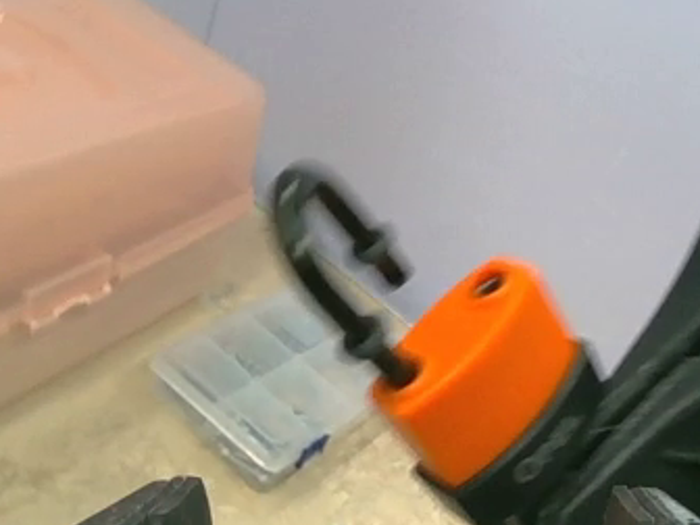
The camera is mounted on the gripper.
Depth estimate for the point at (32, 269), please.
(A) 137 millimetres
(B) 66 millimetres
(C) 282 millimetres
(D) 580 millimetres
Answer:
D
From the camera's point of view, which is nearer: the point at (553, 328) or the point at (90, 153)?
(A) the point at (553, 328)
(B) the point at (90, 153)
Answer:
A
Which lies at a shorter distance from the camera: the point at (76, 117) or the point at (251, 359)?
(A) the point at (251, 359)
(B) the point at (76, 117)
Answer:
B
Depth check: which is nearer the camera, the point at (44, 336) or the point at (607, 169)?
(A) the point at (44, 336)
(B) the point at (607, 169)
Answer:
A
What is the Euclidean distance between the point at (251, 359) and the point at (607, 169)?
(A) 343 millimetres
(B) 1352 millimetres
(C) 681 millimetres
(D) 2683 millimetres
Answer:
A
